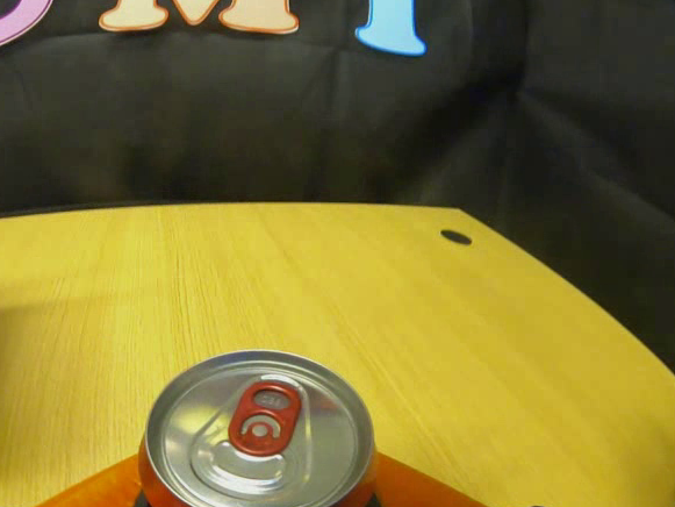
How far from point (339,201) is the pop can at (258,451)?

Just about 26.3 inches.

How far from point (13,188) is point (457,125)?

Just about 32.5 inches.

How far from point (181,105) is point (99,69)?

Just about 6.3 inches.

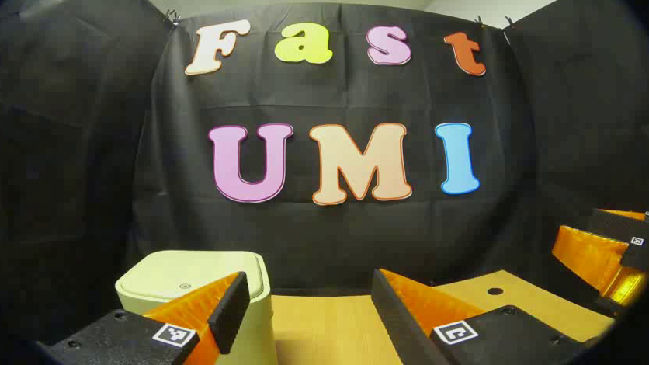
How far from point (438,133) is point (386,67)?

Just about 12.9 inches.

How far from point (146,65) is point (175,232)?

Just about 29.7 inches.

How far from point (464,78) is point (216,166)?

Just about 39.7 inches.

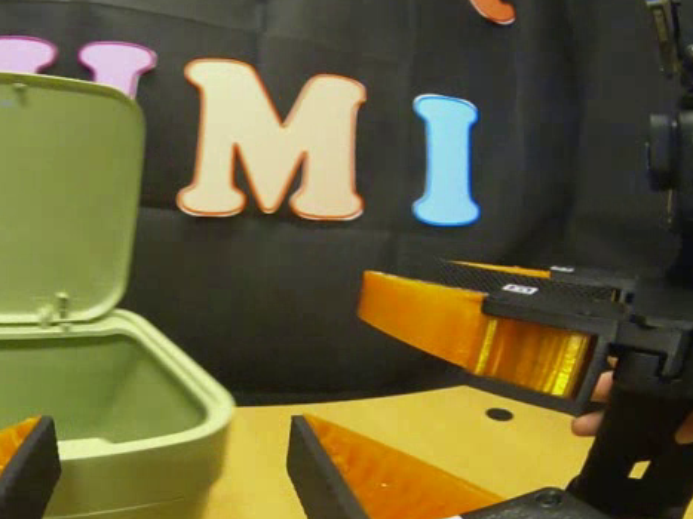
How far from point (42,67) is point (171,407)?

Just about 24.4 inches.

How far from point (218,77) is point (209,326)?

Just about 18.3 inches.

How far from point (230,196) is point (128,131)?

Just about 17.7 inches.

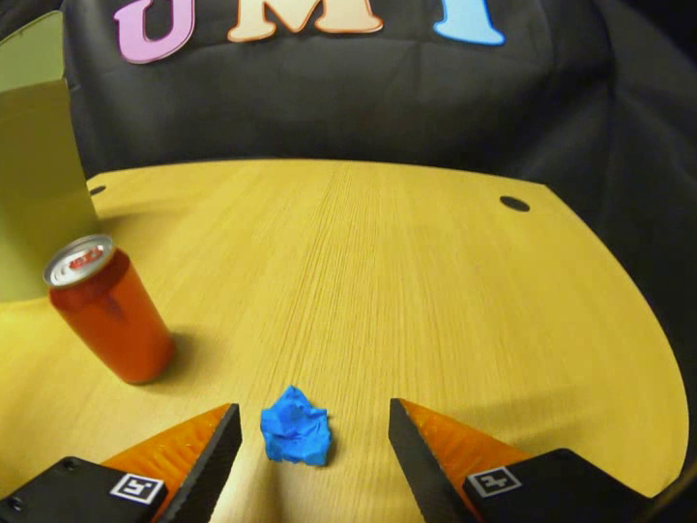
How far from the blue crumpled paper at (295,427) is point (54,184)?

Just about 15.6 inches.

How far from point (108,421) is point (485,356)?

Just about 11.5 inches.

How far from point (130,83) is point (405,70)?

Just about 27.0 inches.

